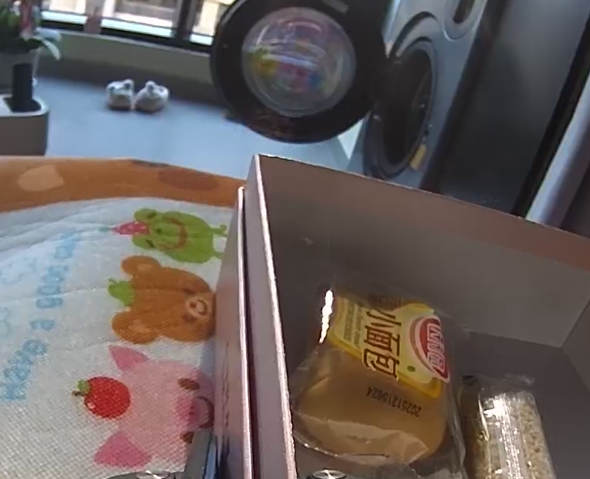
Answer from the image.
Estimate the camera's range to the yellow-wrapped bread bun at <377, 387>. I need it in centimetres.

~18 cm

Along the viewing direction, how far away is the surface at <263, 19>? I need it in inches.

~63 in

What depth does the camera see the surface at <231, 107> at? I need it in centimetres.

~169 cm

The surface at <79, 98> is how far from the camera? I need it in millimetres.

~2074 mm

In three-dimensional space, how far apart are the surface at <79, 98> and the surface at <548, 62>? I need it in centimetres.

~173 cm

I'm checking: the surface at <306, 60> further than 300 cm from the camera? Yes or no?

no

